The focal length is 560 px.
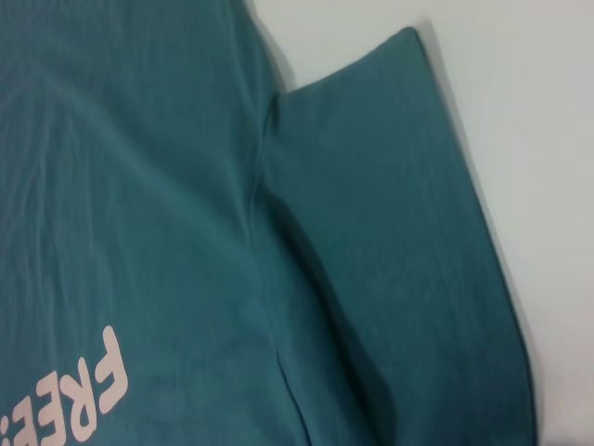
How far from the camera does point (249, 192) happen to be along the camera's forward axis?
0.926ft

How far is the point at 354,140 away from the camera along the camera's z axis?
0.817 ft

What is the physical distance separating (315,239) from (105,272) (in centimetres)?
17.6

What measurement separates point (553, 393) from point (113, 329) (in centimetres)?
25.9

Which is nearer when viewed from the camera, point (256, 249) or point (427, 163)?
point (427, 163)

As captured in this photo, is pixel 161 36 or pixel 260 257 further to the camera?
pixel 161 36

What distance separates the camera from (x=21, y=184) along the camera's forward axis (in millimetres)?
467

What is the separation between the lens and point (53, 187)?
0.429 m

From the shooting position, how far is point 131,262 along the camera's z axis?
0.348 meters

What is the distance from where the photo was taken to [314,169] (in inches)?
10.29

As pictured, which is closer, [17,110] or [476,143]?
[476,143]

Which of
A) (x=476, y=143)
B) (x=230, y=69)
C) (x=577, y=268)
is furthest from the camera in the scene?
(x=230, y=69)

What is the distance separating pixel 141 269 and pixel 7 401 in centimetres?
18.8

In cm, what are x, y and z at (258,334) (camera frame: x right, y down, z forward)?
(-2.1, 5.2, 26.8)

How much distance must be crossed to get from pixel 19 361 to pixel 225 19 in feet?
0.967

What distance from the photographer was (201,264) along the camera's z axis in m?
0.303

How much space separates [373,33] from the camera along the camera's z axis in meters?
0.253

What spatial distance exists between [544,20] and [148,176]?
235mm

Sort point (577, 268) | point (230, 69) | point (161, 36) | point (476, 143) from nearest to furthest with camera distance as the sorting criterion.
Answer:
point (577, 268)
point (476, 143)
point (230, 69)
point (161, 36)

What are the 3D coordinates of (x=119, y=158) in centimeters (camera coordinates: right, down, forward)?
(-12.1, -4.4, 37.3)

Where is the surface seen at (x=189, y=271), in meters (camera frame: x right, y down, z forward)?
(-0.062, 0.026, 0.310)

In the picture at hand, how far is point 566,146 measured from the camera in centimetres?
19.1

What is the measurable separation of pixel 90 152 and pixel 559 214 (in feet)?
1.046
